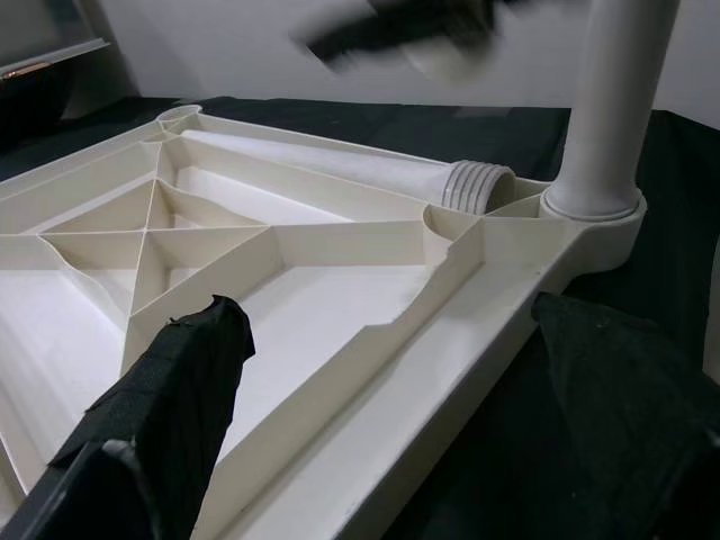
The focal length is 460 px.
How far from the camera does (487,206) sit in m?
0.27

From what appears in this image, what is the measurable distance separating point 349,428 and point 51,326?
0.701ft

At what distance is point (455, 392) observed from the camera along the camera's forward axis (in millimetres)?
181

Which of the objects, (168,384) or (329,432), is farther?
(329,432)

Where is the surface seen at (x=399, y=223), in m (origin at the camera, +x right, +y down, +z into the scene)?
(0.019, -0.024, 0.261)

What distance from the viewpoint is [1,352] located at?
0.887 ft

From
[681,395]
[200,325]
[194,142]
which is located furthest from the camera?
[194,142]

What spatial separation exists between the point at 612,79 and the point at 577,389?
0.19m

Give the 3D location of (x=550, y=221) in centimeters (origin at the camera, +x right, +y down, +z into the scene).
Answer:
(10.0, -2.5, 25.0)

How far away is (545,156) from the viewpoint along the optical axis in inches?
15.69

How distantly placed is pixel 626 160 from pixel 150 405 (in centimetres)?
25.8

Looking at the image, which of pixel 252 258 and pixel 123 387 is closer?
pixel 123 387

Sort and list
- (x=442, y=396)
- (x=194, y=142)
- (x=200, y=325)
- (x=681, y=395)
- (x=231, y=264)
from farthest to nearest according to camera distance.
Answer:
(x=194, y=142), (x=231, y=264), (x=442, y=396), (x=200, y=325), (x=681, y=395)

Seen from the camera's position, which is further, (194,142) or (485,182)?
(194,142)

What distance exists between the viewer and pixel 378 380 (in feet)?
0.66

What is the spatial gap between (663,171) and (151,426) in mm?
386

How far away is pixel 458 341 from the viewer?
0.21 meters

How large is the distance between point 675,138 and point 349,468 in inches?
15.25

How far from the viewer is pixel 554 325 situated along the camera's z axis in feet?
0.31

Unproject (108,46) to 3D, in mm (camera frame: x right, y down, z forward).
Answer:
(-414, -353, 738)

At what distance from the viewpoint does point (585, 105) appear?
23.6 centimetres

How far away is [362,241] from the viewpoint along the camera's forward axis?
0.27 metres

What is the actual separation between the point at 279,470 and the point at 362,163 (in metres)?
0.22
